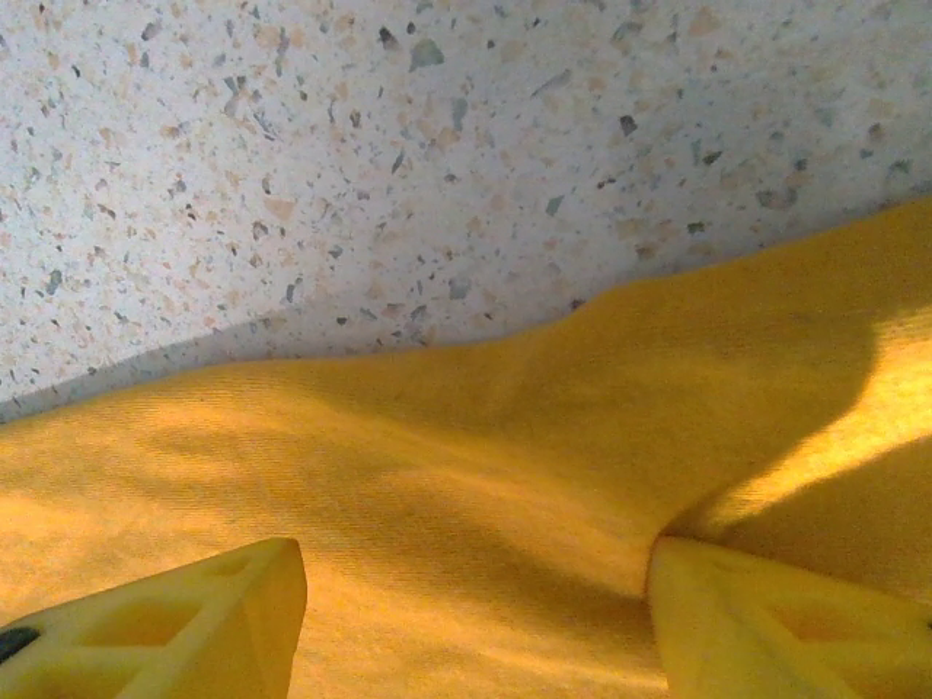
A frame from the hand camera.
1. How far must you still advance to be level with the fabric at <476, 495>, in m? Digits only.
0.010
